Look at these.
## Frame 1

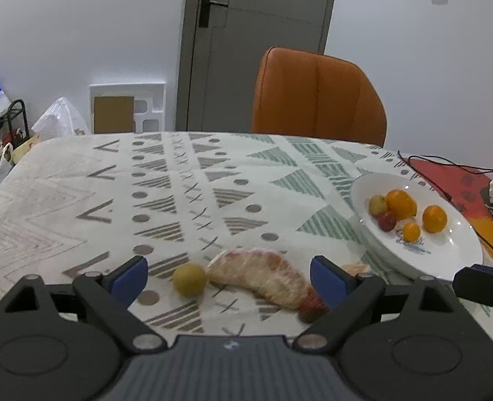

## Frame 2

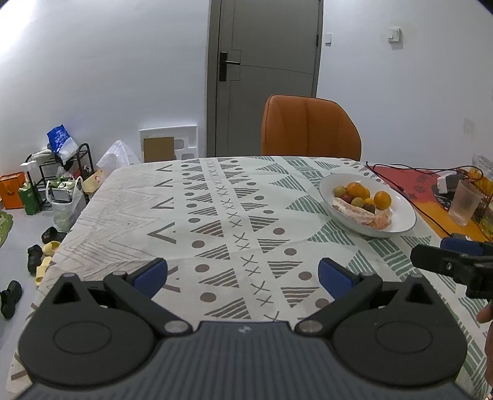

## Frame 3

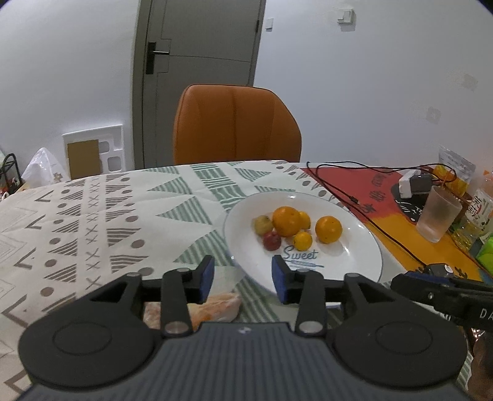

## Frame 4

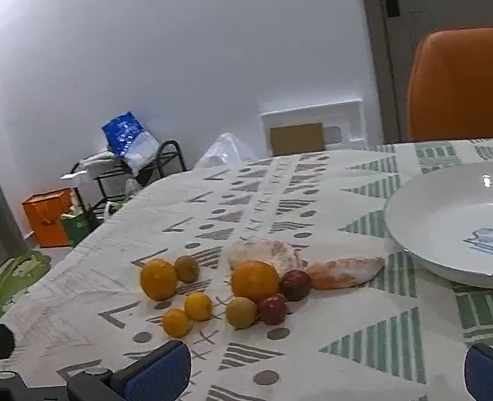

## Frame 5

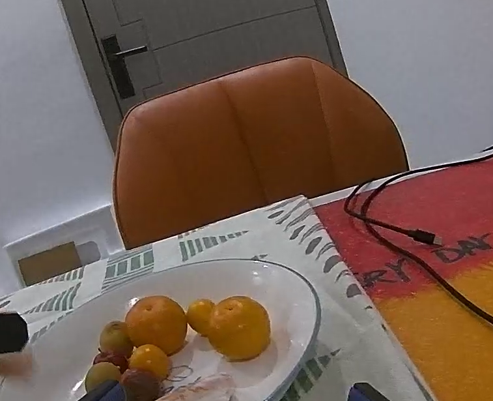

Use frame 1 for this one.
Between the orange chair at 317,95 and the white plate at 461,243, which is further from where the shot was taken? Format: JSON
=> {"value": "orange chair"}
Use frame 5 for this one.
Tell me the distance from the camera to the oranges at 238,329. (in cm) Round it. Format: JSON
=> {"value_cm": 27}
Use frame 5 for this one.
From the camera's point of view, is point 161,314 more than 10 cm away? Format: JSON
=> {"value": true}
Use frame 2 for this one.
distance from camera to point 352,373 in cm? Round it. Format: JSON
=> {"value_cm": 4}
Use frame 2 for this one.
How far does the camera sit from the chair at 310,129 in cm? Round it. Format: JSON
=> {"value_cm": 88}
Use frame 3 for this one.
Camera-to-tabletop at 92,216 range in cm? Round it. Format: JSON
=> {"value_cm": 29}
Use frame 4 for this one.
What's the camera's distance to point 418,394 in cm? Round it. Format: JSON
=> {"value_cm": 23}
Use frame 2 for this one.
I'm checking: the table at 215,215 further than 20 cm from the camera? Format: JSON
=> {"value": true}
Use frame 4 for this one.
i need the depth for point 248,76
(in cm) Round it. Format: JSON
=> {"value_cm": 189}
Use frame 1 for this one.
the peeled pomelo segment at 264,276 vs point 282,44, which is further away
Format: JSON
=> {"value": "point 282,44"}
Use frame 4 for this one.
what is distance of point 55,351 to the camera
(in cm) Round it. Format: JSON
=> {"value_cm": 37}
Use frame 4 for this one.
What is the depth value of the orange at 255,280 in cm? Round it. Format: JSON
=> {"value_cm": 34}
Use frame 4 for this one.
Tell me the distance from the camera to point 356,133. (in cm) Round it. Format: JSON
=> {"value_cm": 181}
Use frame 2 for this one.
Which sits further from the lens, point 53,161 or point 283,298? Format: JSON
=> {"value": "point 53,161"}
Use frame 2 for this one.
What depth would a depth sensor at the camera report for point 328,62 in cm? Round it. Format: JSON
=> {"value_cm": 141}
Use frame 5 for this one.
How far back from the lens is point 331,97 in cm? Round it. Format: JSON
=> {"value_cm": 80}
